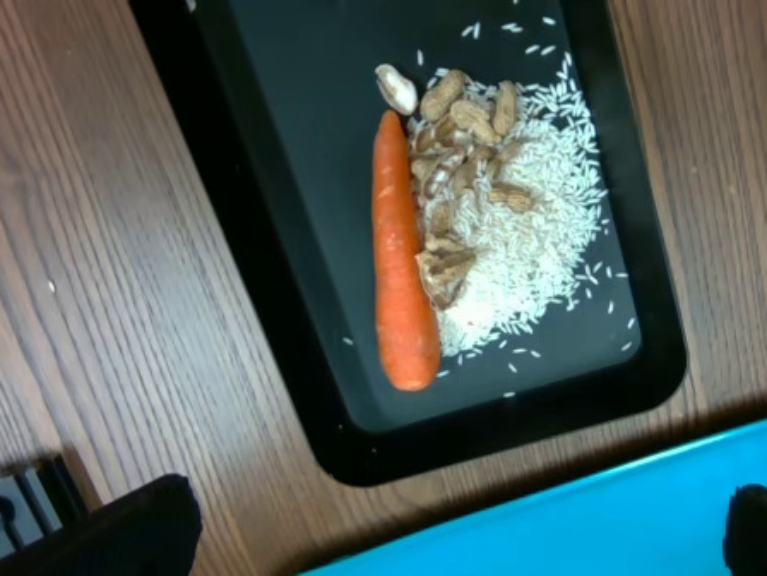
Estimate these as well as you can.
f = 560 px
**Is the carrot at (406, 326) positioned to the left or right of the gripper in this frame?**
Should be left.

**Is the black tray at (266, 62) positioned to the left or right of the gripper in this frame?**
Should be left.

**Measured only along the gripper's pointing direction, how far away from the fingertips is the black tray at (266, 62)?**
0.221 m forward.

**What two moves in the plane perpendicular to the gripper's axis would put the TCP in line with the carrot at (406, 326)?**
The gripper should go 0.028 m left and 0.053 m down.

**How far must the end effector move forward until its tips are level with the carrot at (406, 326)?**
Estimated 0.166 m.

